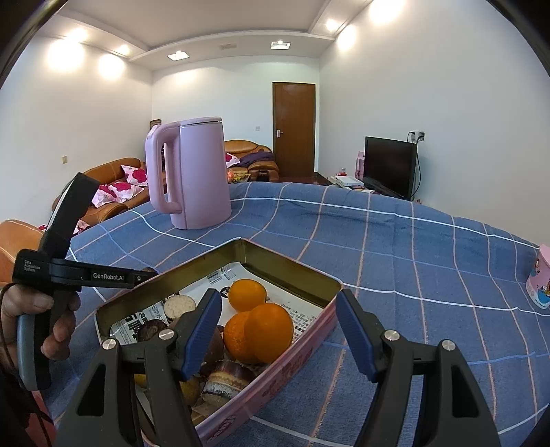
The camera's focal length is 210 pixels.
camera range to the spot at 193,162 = 0.34 m
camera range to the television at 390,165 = 1.51 m
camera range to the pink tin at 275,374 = 0.12 m
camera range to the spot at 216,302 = 0.10 m
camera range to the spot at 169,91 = 3.20 m
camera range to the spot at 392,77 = 1.34 m
